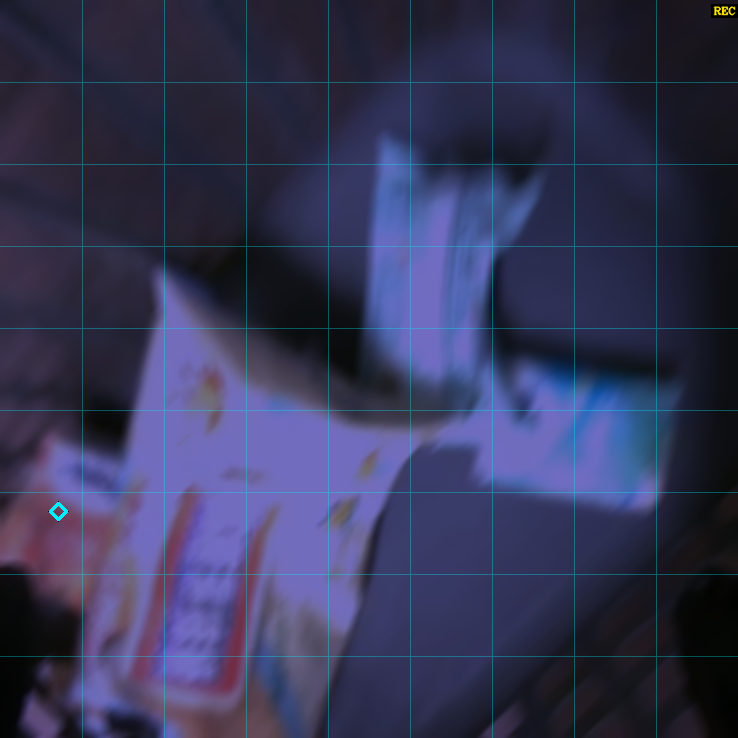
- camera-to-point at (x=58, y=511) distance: 31 centimeters
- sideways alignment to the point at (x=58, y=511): Left: 13 centimeters
